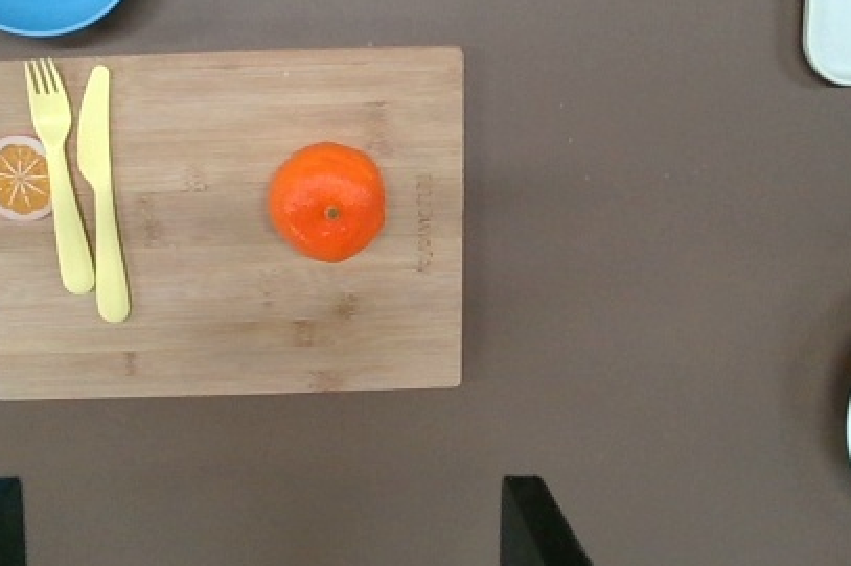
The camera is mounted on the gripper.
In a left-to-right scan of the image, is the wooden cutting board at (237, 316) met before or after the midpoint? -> Before.
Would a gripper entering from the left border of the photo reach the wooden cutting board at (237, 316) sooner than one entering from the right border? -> Yes.
